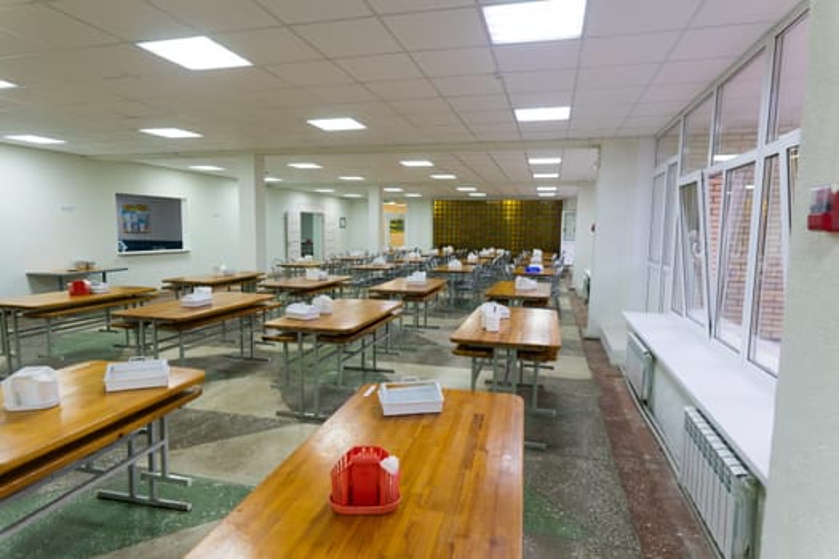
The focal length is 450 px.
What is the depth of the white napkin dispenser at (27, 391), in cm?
174.7
